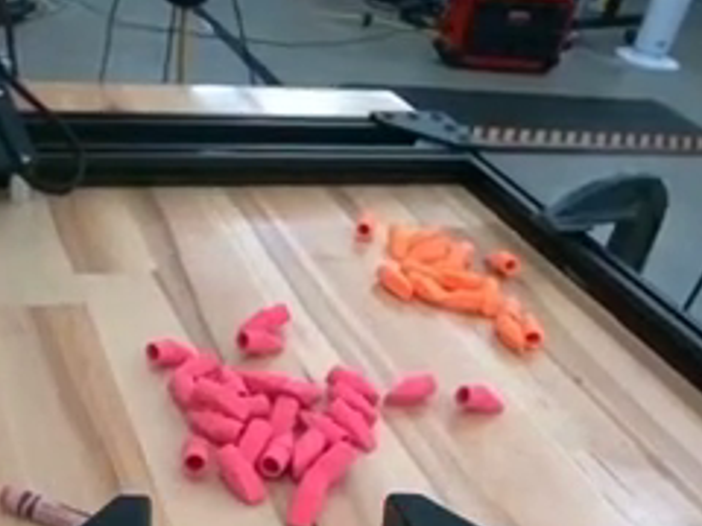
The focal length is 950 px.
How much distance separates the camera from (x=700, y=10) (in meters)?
5.692

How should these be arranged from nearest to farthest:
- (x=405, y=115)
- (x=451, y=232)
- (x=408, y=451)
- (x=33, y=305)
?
(x=408, y=451) < (x=33, y=305) < (x=451, y=232) < (x=405, y=115)

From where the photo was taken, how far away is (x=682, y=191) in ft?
10.684

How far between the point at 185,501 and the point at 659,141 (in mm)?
3450

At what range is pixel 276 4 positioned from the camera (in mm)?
4172

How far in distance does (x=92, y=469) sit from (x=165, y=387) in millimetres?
66

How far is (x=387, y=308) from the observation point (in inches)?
20.24

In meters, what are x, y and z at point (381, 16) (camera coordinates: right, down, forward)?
(0.109, -1.040, 4.225)

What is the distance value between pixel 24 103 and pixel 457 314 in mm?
317

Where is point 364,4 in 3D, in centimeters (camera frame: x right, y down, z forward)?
(3.6, -111.5, 431.7)

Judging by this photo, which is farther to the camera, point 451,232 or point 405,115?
point 405,115

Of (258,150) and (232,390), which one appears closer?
(232,390)

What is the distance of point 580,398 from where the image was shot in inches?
18.77

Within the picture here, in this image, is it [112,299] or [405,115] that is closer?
[112,299]

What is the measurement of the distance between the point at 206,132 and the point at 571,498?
0.357 meters

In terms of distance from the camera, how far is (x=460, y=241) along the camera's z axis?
1.980ft

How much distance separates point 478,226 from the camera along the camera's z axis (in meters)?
0.627

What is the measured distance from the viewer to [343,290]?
1.707ft

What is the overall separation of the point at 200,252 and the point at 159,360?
120 mm

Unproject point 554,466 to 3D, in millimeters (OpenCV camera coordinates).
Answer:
(87, 89, 424)

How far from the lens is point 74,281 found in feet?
1.540

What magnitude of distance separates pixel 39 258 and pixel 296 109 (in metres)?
0.313

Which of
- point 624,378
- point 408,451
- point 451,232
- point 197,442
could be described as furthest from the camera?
point 451,232
